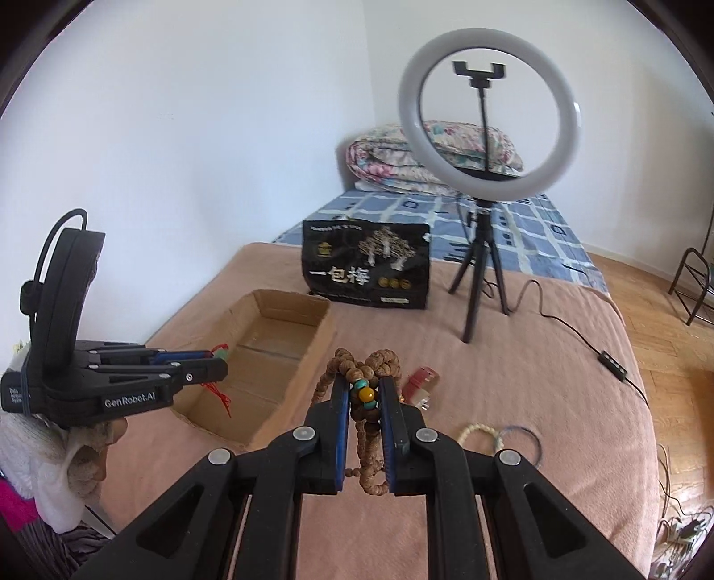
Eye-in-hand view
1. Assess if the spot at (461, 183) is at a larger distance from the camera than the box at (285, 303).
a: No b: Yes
a
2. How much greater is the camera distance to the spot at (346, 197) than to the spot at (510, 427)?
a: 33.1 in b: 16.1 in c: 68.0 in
a
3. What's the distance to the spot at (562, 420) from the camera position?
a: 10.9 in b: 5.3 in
a
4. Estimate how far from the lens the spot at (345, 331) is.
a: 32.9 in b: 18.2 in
b
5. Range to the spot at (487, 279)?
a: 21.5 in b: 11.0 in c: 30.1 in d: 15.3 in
a
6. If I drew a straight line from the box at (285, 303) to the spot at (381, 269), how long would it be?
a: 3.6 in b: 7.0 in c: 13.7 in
b
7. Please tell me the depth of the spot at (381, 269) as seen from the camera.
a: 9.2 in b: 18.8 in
b
